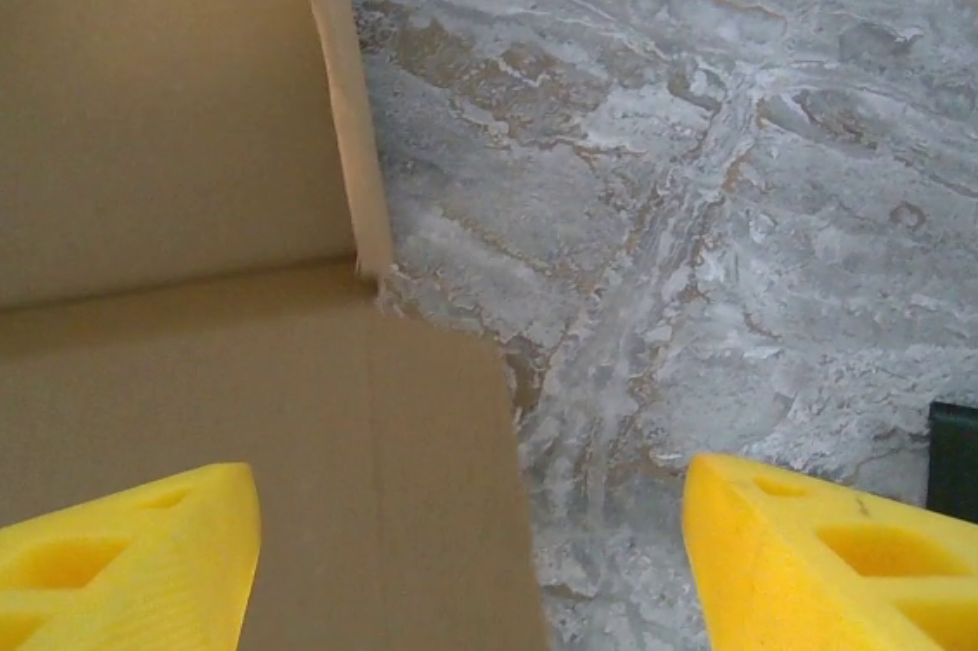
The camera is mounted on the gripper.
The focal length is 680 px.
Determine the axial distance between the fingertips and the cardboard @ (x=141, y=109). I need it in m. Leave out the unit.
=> 0.231
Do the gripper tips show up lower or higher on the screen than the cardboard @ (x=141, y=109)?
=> lower
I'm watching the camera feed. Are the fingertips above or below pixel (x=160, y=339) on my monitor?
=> below
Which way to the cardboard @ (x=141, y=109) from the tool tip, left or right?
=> left
